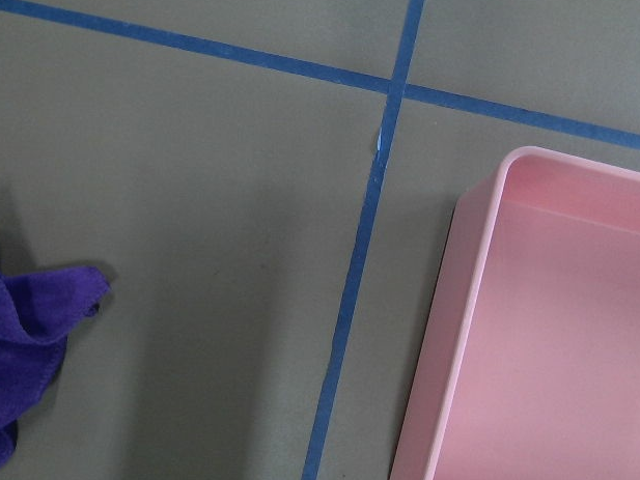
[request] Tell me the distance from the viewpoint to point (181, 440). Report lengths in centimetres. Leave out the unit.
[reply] 33.2
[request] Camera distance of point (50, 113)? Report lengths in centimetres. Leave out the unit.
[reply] 33.2
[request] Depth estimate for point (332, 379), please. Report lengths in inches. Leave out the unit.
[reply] 13.0
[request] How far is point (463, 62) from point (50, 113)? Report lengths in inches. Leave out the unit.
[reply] 11.3
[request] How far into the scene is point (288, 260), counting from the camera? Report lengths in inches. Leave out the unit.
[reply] 13.0
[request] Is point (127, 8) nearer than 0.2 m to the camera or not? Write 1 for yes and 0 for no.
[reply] 0
